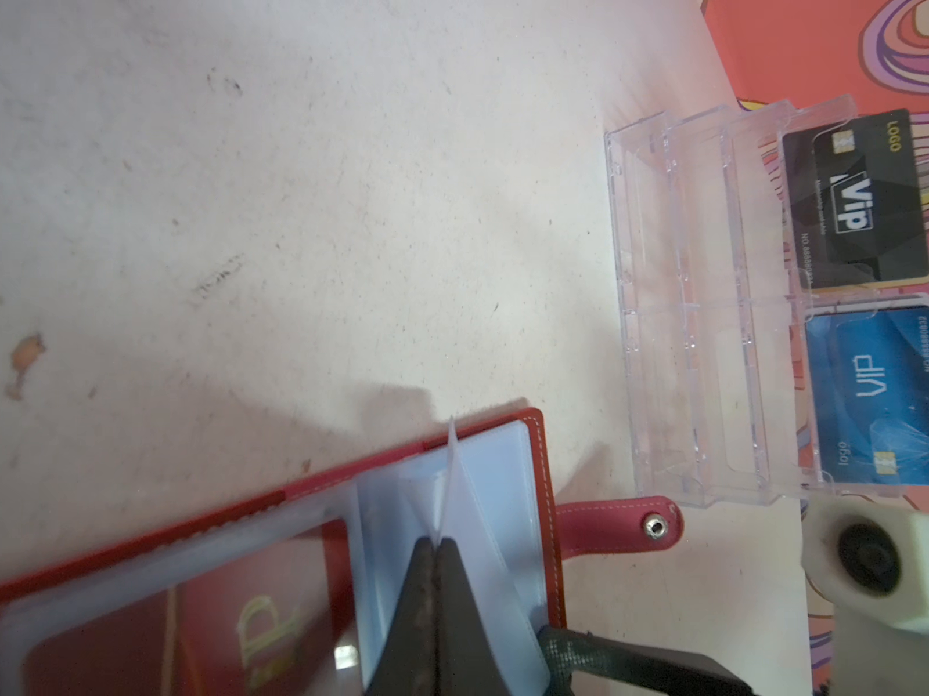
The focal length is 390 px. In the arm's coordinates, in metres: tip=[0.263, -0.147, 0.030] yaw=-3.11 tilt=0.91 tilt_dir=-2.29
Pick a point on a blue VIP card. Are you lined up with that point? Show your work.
Blue VIP card: pixel (877, 368)
Where the gripper would land if lowered vertically: (396, 552)
Offset right in the picture: about 0.243 m
Offset up in the picture: about 0.053 m
Picture right, in the arm's axes = (cos(yaw), sin(yaw)) = (cos(-3.11), sin(-3.11)) = (-1.000, -0.032)
Picture up, in the arm's axes = (-sin(yaw), cos(yaw)) = (0.032, -1.000)
Move = offset right * picture right + offset up * picture up = 0.243 * (-1.000, -0.032) + 0.053 * (0.032, -1.000) = (-0.241, -0.061) m
New position = tip + move = (0.263, -0.147) + (-0.241, -0.061) = (0.022, -0.208) m
Distance to move = sqrt((-0.241)^2 + (-0.061)^2) = 0.249 m
Lined up (within 0.02 m)? 0.249 >= 0.02, so no
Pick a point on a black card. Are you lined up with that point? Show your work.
Black card: pixel (849, 163)
Where the gripper would land if lowered vertically: (396, 552)
Offset right in the picture: about 0.233 m
Offset up in the picture: about 0.158 m
Picture right, in the arm's axes = (cos(yaw), sin(yaw)) = (cos(-3.11), sin(-3.11)) = (-1.000, -0.032)
Picture up, in the arm's axes = (-sin(yaw), cos(yaw)) = (0.032, -1.000)
Move = offset right * picture right + offset up * picture up = 0.233 * (-1.000, -0.032) + 0.158 * (0.032, -1.000) = (-0.228, -0.165) m
New position = tip + move = (0.263, -0.147) + (-0.228, -0.165) = (0.035, -0.312) m
Distance to move = sqrt((-0.228)^2 + (-0.165)^2) = 0.281 m
Lined up (within 0.02 m)? 0.281 >= 0.02, so no
